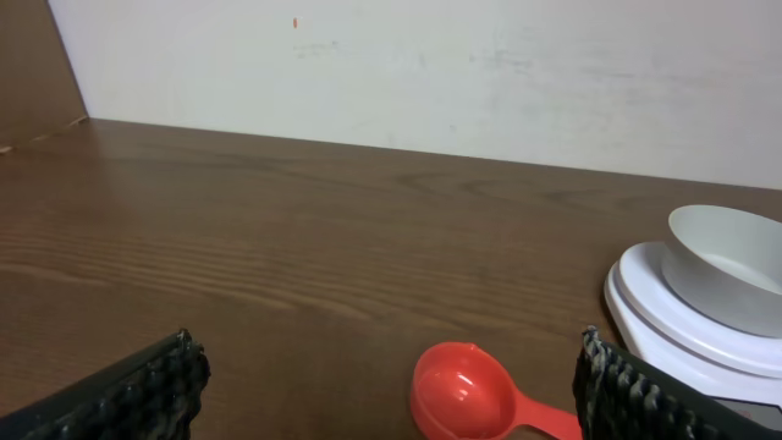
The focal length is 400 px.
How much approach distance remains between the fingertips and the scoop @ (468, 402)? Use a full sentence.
The forward distance from the fingertips along the gripper's pointing direction to the scoop @ (468, 402) is 4.1 inches.
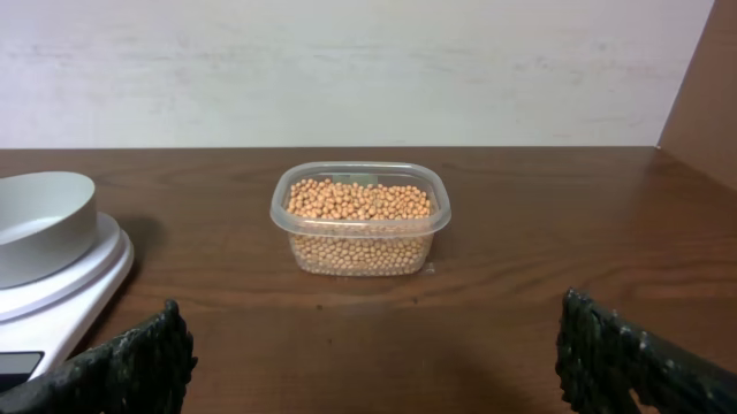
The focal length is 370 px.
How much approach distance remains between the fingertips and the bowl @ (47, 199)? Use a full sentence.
The forward distance from the fingertips along the gripper's pointing direction to the bowl @ (47, 199) is 8.7 inches.
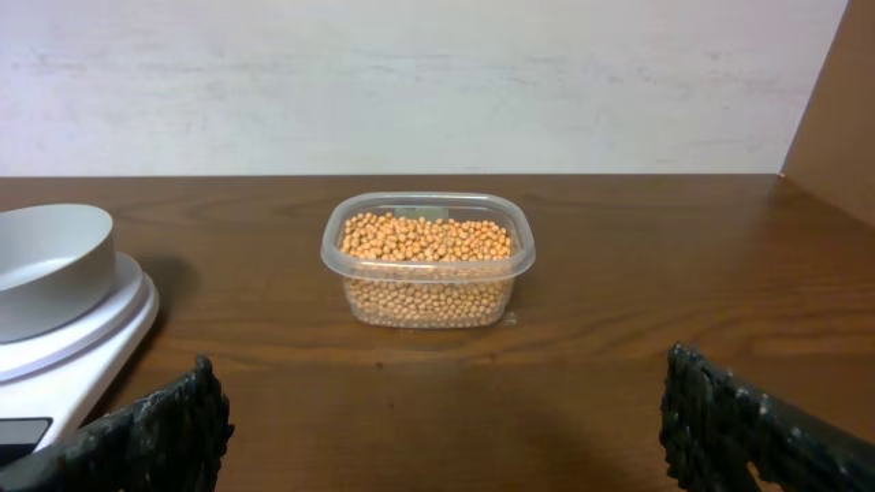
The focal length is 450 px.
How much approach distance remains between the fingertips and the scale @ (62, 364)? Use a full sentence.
The forward distance from the fingertips along the gripper's pointing direction to the scale is 5.7 inches.
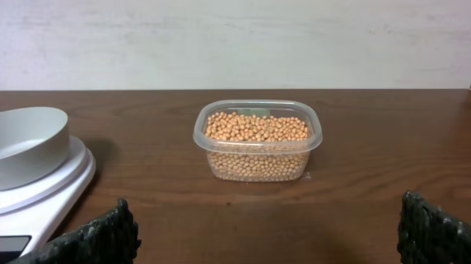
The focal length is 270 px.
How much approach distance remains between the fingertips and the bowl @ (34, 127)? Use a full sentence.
The forward distance from the fingertips along the gripper's pointing direction to the bowl @ (34, 127) is 8.8 inches.
